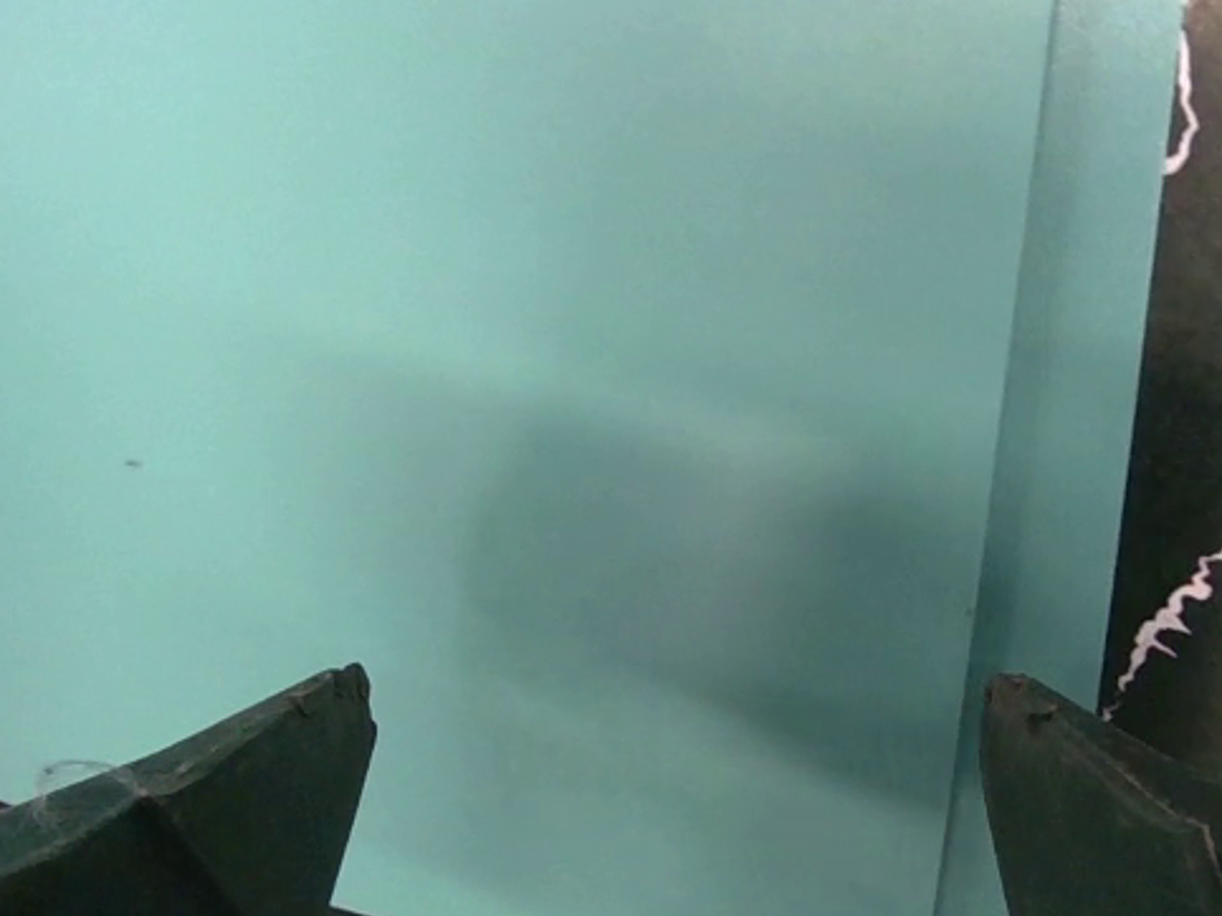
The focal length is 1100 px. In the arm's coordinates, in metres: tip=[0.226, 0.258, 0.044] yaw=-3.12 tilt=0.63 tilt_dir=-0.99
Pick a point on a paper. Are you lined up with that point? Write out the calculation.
Paper: at (383, 309)
Going straight down, the gripper lands at: (736, 621)
Offset right in the image ≈ -0.059 m
Offset up in the image ≈ 0.046 m
Image right, in the arm's axes = (cos(yaw), sin(yaw)) = (cos(-3.12), sin(-3.12)) = (-1.000, -0.022)
Image up, in the arm's axes = (-sin(yaw), cos(yaw)) = (0.022, -1.000)
Move = offset right × image right + offset up × image up = -0.059 × (-1.000, -0.022) + 0.046 × (0.022, -1.000) = (0.060, -0.045) m
New position = tip + move = (0.226, 0.258) + (0.060, -0.045) = (0.286, 0.213) m
Length of the move = √(0.060² + (-0.045)²) = 0.075 m
Lined up (within 0.02 m)? 0.075 ≥ 0.02, so no
